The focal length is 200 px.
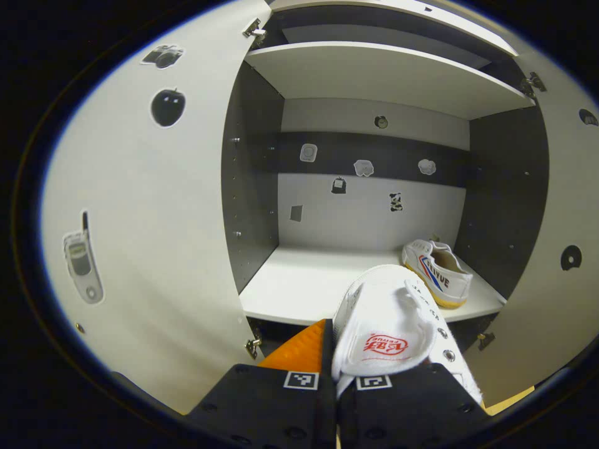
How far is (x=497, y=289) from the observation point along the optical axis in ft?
0.721

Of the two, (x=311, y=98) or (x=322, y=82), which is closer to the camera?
(x=322, y=82)

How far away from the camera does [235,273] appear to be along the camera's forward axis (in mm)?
297

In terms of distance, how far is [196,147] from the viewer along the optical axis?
162 millimetres

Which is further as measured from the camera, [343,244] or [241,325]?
[343,244]

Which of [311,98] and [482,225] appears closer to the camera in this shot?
[482,225]

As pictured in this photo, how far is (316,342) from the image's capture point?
0.351 ft

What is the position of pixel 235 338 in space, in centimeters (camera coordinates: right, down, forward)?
(-10.4, 18.8, 24.2)

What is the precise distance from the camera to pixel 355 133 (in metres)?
0.403

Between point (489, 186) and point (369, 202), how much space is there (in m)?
0.297

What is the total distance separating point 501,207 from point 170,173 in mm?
513

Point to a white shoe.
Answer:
(390, 324)

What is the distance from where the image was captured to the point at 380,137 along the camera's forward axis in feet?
1.290

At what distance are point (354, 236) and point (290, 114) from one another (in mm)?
383

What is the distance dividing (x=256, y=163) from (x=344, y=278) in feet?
0.961

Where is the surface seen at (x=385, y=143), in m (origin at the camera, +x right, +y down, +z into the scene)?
(0.191, -0.216, 0.396)

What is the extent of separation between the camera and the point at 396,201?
1.432ft

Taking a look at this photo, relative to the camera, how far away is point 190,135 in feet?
0.482
